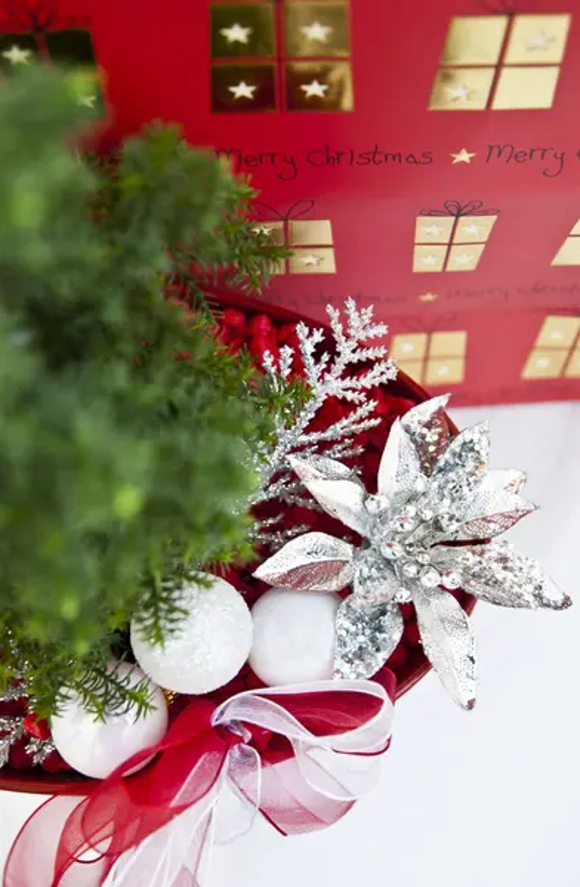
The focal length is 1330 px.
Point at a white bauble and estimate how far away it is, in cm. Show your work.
Position in the image: (200, 642)
Edges: (156, 682), (243, 599)
Size in the image = √((243 - 156)² + (682 - 599)²) = 120 px
Real size ≈ 5.4 cm
Distance from the camera = focal length · real size / size in the image = 1330 · 5.4 / 120 = 59.9 cm
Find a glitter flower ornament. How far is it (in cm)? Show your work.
Position in the image: (415, 546)
Edges: (370, 676), (447, 395)
Size in the image = √((447 - 370)² + (676 - 395)²) = 291 px
Real size ≈ 14.5 cm
Distance from the camera = focal length · real size / size in the image = 1330 · 14.5 / 291 = 66.3 cm
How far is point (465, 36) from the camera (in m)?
0.584
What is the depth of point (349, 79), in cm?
59.9
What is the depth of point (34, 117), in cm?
39.2
